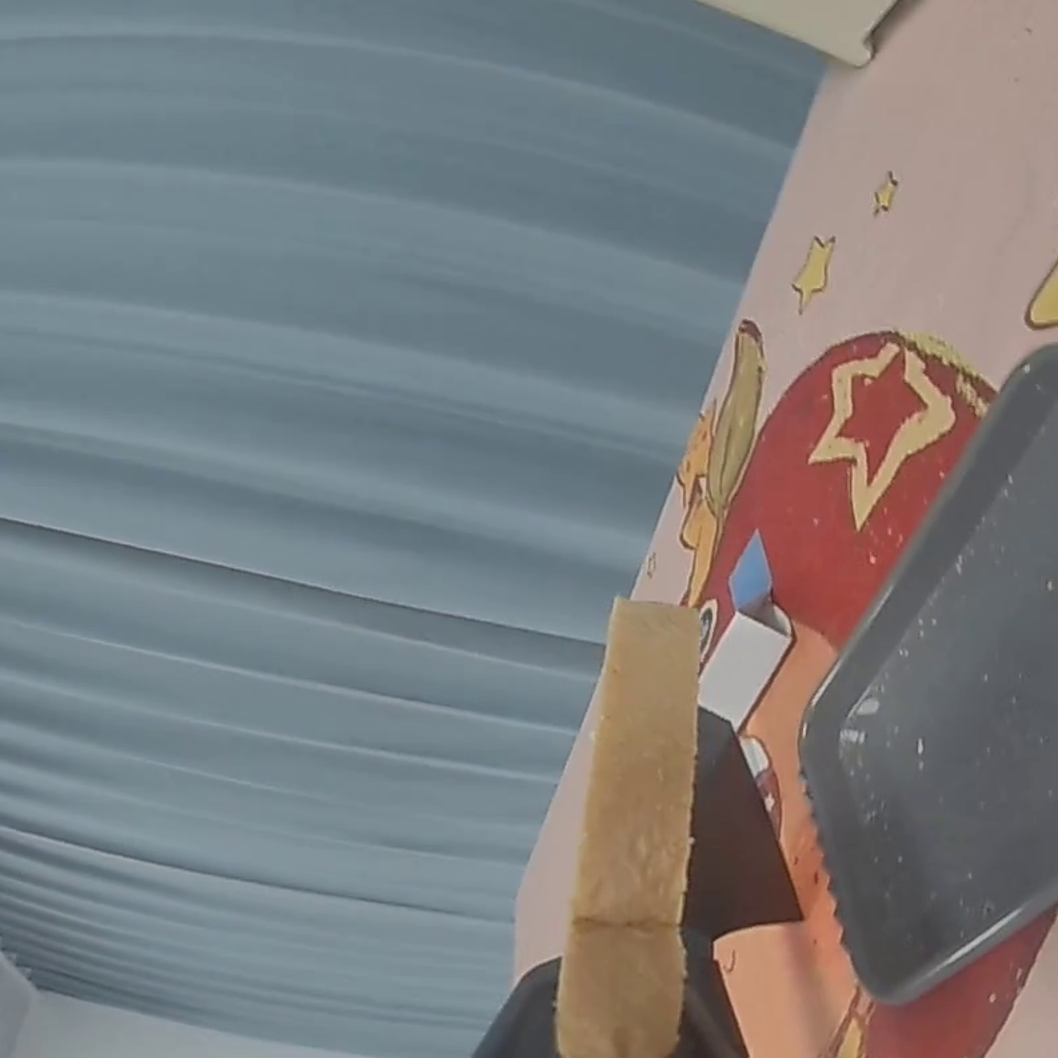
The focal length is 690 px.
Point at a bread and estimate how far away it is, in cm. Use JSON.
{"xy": [643, 769], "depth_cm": 8.1}
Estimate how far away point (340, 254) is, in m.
0.807
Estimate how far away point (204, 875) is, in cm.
182.0
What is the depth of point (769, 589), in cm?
31.5
